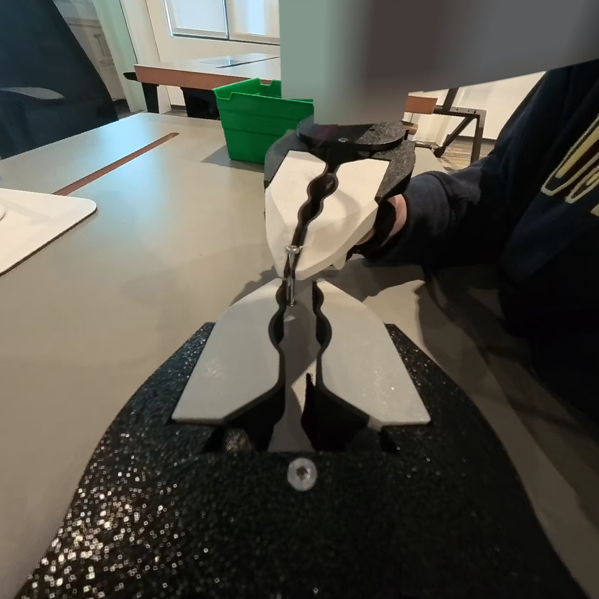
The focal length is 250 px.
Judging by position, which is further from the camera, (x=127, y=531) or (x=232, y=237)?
(x=232, y=237)

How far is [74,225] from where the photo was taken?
0.950 ft

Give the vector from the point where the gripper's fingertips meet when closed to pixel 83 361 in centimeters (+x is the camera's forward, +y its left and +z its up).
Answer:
(3.2, 15.2, -5.3)

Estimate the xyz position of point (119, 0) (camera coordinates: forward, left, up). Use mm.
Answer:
(2777, 1994, 3308)

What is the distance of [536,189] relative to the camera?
19.9 centimetres

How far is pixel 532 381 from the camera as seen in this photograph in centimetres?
19.0

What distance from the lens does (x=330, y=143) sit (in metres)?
0.160

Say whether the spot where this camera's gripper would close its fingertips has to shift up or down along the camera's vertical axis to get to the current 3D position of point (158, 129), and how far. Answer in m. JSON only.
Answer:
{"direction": "up", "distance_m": 0.390}

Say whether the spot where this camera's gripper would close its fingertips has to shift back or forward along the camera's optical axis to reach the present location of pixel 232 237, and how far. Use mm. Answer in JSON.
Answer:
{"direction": "forward", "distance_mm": 152}

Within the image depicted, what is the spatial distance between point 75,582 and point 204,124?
80.4 cm

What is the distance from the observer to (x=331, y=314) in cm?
10.0

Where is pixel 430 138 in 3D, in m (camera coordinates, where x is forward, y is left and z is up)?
(3.170, -1.659, 2.029)

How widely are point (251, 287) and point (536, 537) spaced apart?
0.728 feet

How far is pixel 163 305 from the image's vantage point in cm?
21.8

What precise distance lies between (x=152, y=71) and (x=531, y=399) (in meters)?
0.942

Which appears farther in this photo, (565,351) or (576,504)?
(565,351)

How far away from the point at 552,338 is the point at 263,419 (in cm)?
22.8

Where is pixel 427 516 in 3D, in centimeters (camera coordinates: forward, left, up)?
(4.4, -2.3, -3.8)

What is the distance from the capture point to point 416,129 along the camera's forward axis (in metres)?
0.766

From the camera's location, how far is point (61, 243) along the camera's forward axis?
0.876ft

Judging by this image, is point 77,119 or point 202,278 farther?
point 77,119

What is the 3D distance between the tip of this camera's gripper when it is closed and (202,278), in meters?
0.138

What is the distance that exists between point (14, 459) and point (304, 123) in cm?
26.5

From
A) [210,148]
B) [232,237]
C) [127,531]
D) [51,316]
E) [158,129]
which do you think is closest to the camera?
[127,531]

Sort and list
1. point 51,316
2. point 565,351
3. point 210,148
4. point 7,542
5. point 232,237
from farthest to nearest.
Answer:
point 210,148, point 232,237, point 51,316, point 565,351, point 7,542

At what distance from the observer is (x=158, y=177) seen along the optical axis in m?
0.398

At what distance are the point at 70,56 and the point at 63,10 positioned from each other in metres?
3.003
